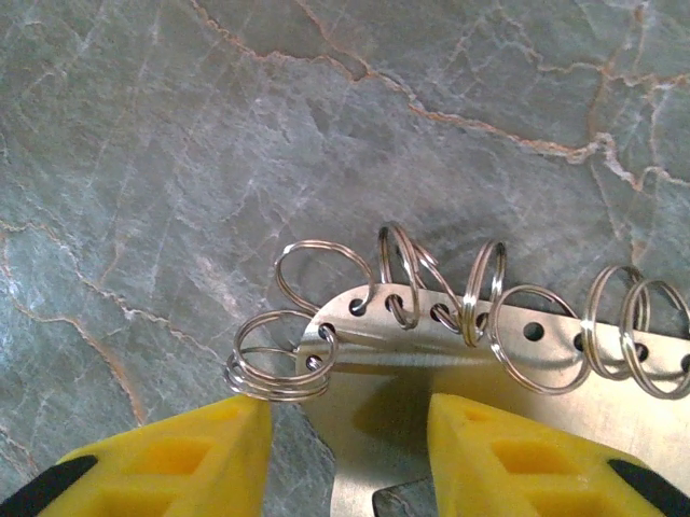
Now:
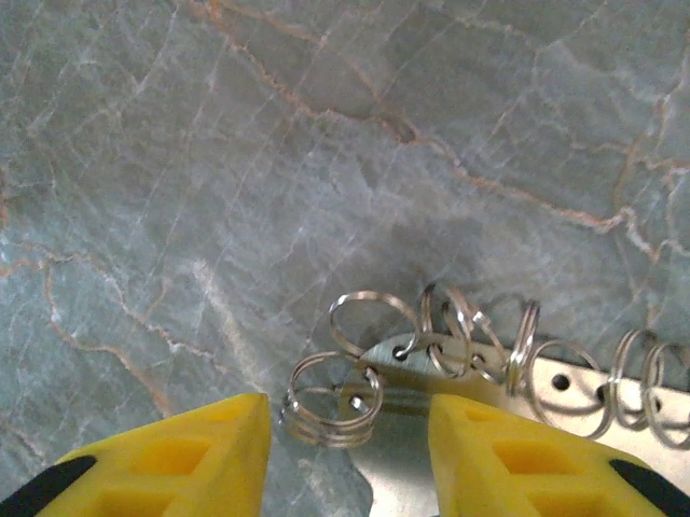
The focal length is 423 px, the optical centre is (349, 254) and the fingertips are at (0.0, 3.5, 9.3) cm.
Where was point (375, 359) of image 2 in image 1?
[331, 315]
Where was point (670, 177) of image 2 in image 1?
[652, 94]
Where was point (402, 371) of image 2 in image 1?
[359, 326]
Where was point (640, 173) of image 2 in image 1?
[618, 93]
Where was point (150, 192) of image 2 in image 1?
[99, 153]
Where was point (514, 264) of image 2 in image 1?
[479, 204]
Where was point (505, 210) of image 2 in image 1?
[467, 145]
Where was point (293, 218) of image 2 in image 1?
[243, 170]
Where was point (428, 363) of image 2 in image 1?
[386, 316]
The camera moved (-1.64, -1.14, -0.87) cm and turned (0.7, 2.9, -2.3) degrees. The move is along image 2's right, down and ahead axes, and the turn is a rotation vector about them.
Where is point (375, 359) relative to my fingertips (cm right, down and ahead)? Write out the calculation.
Same point in image 1: (331, 315)
Lens distortion: small
Without the rotation = (331, 315) rotated by (-0.7, -2.9, 2.3) degrees = (307, 319)
Shift in x = 307 - 375 = -68 px
Pixels from centre = 307 - 349 = -42 px
Depth = (focal length · move right - pixels from centre · move ahead) / shift = (423 · (-1.64) - (-42) · (-0.87)) / (-68) = (-693.72 - 36.54) / (-68) = -730.26 / (-68) = 10.7 cm
Right of the camera = (x - centre x) · depth / focal length = (375 - 349) · 10.7 / 423 = 0.7 cm
Down from the camera = (y - centre y) · depth / focal length = (359 - 254) · 10.7 / 423 = 2.7 cm
From the fingertips = (right, down, depth) - fingertips = (0.7, 2.7, 10.7) - (0.0, 3.5, 9.3) = (0.7, -0.8, 1.4) cm
Between the fingers? no
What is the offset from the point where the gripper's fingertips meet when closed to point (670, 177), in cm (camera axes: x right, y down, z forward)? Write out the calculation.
Same point in image 1: (652, 94)
Lens distortion: small
Without the rotation = (652, 94) rotated by (-0.7, -2.9, 2.3) degrees = (625, 117)
Shift in y = 117 - 177 = -60 px
Pixels from centre = 117 - 254 = -137 px
Depth = (focal length · move down - pixels from centre · move ahead) / shift = (423 · (-1.14) - (-137) · (-0.87)) / (-60) = (-482.22 - 119.19) / (-60) = -601.41 / (-60) = 10.0 cm
Right of the camera = (x - centre x) · depth / focal length = (670 - 349) · 10.0 / 423 = 7.6 cm
Down from the camera = (y - centre y) · depth / focal length = (177 - 254) · 10.0 / 423 = -1.8 cm
From the fingertips = (right, down, depth) - fingertips = (7.6, -1.8, 10.0) - (0.0, 3.5, 9.3) = (7.6, -5.3, 0.7) cm
Between the fingers? no
